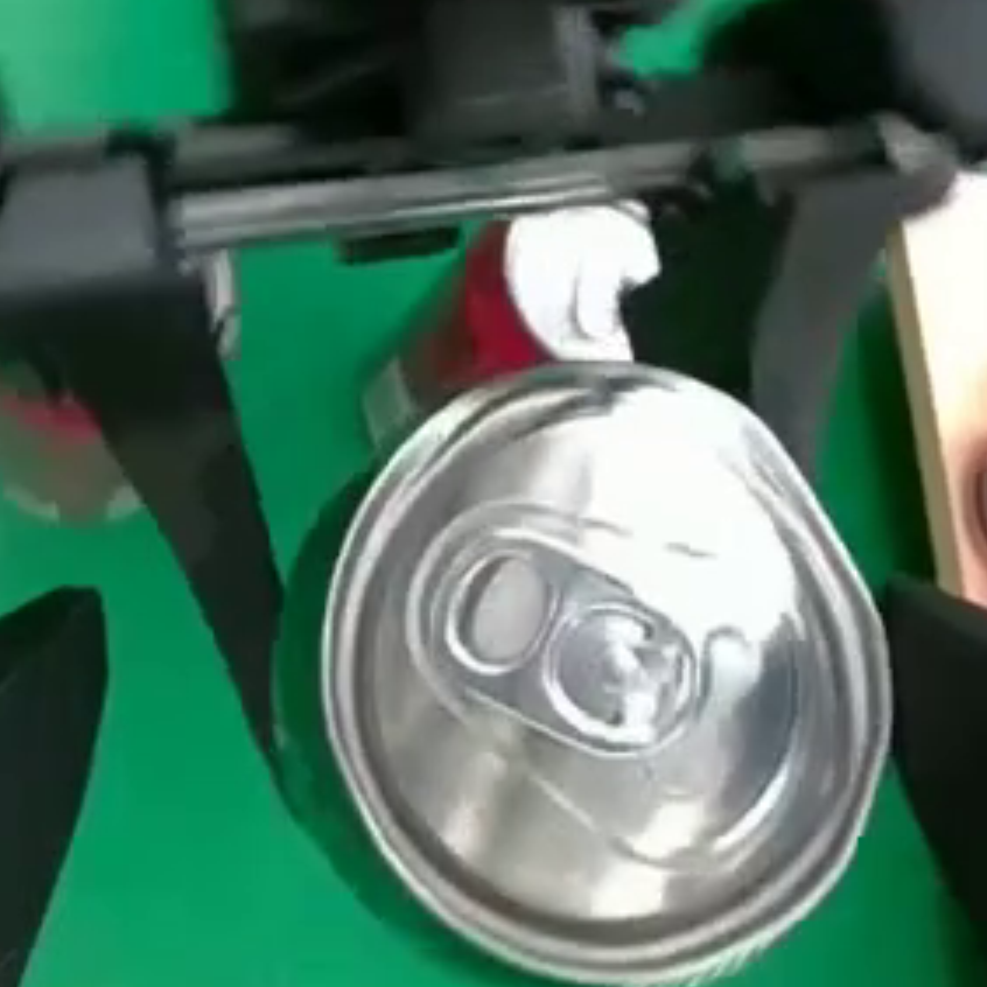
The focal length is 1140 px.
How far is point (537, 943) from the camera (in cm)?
10.1
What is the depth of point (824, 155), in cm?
16.1
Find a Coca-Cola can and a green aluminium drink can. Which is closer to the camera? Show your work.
Coca-Cola can: pixel (523, 313), depth ≈ 28.4 cm
Green aluminium drink can: pixel (586, 684), depth ≈ 10.2 cm
Comparison: 10.2 < 28.4
Closer to the camera: green aluminium drink can
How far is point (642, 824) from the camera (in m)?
0.10
